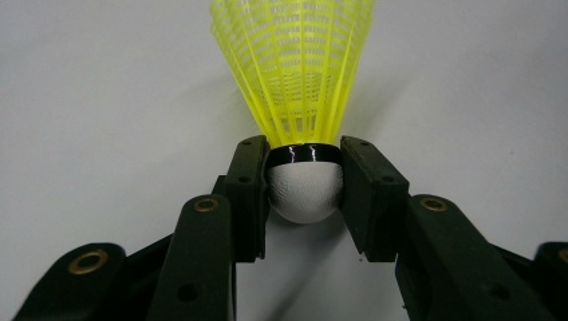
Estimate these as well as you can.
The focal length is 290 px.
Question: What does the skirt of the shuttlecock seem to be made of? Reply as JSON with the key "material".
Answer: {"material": "plastic"}

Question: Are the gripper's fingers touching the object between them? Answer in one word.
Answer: Yes

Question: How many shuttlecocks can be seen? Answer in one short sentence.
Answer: There is one shuttlecock.

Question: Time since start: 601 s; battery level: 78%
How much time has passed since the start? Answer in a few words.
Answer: 601 seconds

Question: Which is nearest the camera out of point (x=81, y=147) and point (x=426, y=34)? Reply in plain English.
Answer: In the depth comparison of point (x=81, y=147) and point (x=426, y=34), the closer one is point (x=81, y=147).

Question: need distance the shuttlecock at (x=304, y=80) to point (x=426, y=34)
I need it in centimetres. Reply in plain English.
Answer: The segment joining the shuttlecock at (x=304, y=80) and point (x=426, y=34) has a length of 11.7 centimeters.

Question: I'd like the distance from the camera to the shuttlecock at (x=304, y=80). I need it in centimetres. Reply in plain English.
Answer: From where the picture was taken, the shuttlecock at (x=304, y=80) is about 8.4 centimeters away.

